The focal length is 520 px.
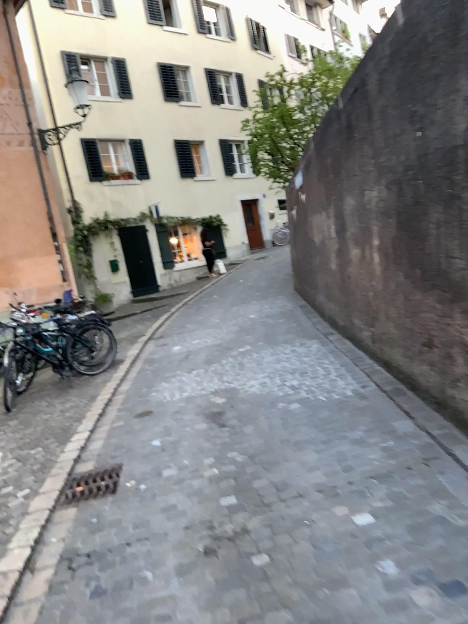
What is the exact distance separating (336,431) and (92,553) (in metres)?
1.72

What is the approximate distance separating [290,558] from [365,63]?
3946 mm

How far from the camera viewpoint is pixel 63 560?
2646 millimetres

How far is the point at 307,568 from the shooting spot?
87.0 inches

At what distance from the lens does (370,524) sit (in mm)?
2408

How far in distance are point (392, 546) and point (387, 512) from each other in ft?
0.85

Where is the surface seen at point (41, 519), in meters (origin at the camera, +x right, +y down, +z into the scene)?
(-1.15, 1.29, 3.12)

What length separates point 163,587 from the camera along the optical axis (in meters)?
2.30

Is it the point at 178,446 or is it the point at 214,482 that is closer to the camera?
the point at 214,482

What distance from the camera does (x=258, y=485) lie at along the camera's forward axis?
3018mm

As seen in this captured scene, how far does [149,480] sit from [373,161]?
3124 mm

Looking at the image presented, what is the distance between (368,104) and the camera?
14.6 ft

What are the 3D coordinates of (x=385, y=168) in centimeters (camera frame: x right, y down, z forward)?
(120, -108, 409)

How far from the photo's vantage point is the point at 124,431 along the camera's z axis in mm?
4422

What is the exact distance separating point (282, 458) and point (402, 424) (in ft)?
2.70

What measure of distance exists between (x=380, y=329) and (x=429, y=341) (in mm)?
1127

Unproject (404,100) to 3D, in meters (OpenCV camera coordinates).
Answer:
(1.16, -1.39, 3.51)

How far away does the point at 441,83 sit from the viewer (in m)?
2.91

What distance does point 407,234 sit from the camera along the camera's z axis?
3.75m
